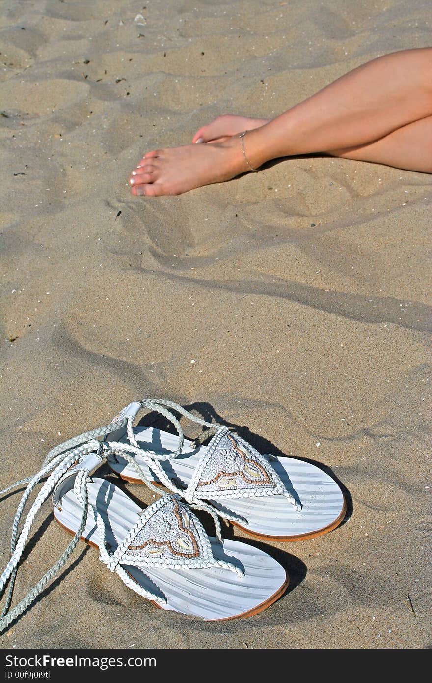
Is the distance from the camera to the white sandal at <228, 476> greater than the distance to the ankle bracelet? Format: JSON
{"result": false}
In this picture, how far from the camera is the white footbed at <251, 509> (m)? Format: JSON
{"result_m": 0.892}
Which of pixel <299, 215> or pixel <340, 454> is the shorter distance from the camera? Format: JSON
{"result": "pixel <340, 454>"}
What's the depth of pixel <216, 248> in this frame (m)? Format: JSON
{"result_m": 1.197}
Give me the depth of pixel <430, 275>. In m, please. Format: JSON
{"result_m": 1.089}
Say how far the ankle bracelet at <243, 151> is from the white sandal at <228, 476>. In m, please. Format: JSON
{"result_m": 0.563}
